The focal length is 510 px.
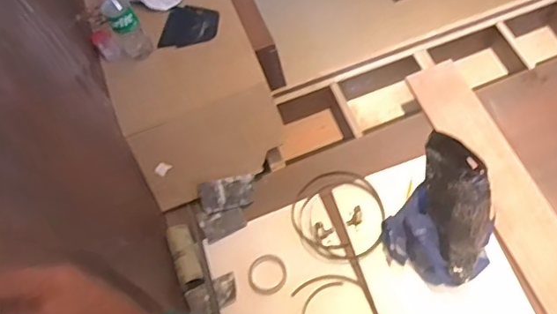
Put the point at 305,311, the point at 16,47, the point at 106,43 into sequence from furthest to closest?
the point at 106,43 → the point at 305,311 → the point at 16,47

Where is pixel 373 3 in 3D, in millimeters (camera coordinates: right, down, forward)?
(386, -623, 2041)

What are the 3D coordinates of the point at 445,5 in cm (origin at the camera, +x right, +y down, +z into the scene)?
(67.2, -60.9, 198.3)

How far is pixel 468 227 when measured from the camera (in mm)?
941

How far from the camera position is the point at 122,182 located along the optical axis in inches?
42.99

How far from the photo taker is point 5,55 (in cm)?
79.6

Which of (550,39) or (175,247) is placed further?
(550,39)

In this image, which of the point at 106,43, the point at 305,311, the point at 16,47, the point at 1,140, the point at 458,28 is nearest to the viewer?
the point at 1,140

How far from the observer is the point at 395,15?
2.017 meters

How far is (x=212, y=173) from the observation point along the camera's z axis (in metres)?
1.314

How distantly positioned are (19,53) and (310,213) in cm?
64.8

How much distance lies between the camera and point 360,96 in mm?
1506

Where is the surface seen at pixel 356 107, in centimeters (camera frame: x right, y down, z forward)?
(23.8, -15.0, 152.5)

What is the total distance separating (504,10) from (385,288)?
0.938 metres

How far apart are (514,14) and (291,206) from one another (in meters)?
0.931

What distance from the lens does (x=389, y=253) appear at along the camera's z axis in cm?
115.9

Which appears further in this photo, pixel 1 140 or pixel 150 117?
pixel 150 117

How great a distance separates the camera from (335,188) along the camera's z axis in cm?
125.3

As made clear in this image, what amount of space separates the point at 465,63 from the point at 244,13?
27.53 inches

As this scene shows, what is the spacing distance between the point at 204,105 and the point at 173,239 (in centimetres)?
32.4

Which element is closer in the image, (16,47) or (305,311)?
(16,47)

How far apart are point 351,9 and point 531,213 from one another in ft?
3.966

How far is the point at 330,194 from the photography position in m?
1.261
